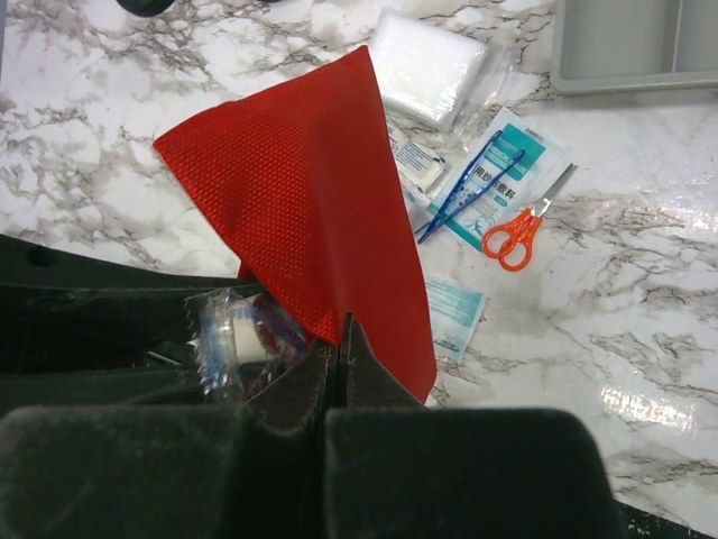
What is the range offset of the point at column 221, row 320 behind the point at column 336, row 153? approx. 0.8 in
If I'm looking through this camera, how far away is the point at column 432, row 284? approx. 14.6 in
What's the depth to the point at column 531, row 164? approx. 13.3 in
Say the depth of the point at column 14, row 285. approx. 5.2 in
